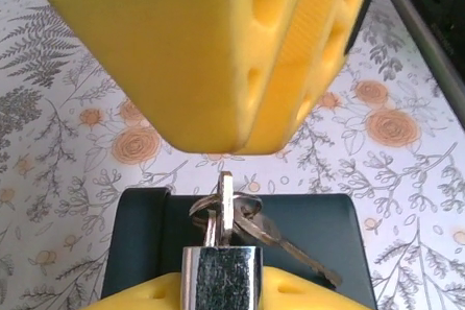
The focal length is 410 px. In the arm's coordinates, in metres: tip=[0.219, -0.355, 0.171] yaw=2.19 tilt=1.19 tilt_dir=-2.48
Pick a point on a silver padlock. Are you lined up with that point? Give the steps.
Silver padlock: at (221, 309)
Spot straight below the gripper: (218, 291)
Offset right in the image ≈ 0.003 m
Offset up in the image ≈ -0.012 m
Image right, in the arm's axes = (cos(yaw), sin(yaw)) = (cos(2.19), sin(2.19)) = (-0.580, 0.814)
Image up, in the arm's axes = (-sin(yaw), cos(yaw)) = (-0.814, -0.580)
Move = offset right × image right + offset up × image up = 0.003 × (-0.580, 0.814) + (-0.012) × (-0.814, -0.580) = (0.008, 0.009) m
Target = tip + move = (0.219, -0.355) + (0.008, 0.009) = (0.227, -0.346) m
Length of the move = √(0.008² + 0.009²) = 0.012 m
Lined up (within 0.02 m)? 0.012 < 0.02, so yes
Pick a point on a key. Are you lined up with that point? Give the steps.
Key: at (226, 196)
Spot straight below the gripper: (218, 291)
Offset right in the image ≈ 0.003 m
Offset up in the image ≈ 0.013 m
Image right, in the arm's axes = (cos(yaw), sin(yaw)) = (cos(2.19), sin(2.19)) = (-0.580, 0.814)
Image up, in the arm's axes = (-sin(yaw), cos(yaw)) = (-0.814, -0.580)
Move = offset right × image right + offset up × image up = 0.003 × (-0.580, 0.814) + 0.013 × (-0.814, -0.580) = (-0.012, -0.005) m
Target = tip + move = (0.219, -0.355) + (-0.012, -0.005) = (0.207, -0.360) m
Length of the move = √((-0.012)² + (-0.005)²) = 0.013 m
Lined up (within 0.02 m)? 0.013 < 0.02, so yes
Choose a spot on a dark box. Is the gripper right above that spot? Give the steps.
Dark box: at (312, 220)
Spot straight below the gripper: (218, 291)
Offset right in the image ≈ 0.027 m
Offset up in the image ≈ 0.027 m
Image right, in the arm's axes = (cos(yaw), sin(yaw)) = (cos(2.19), sin(2.19)) = (-0.580, 0.814)
Image up, in the arm's axes = (-sin(yaw), cos(yaw)) = (-0.814, -0.580)
Move = offset right × image right + offset up × image up = 0.027 × (-0.580, 0.814) + 0.027 × (-0.814, -0.580) = (-0.038, 0.006) m
Target = tip + move = (0.219, -0.355) + (-0.038, 0.006) = (0.181, -0.349) m
Length of the move = √((-0.038)² + 0.006²) = 0.038 m
Lined up (within 0.02 m)? 0.038 ≥ 0.02, so no
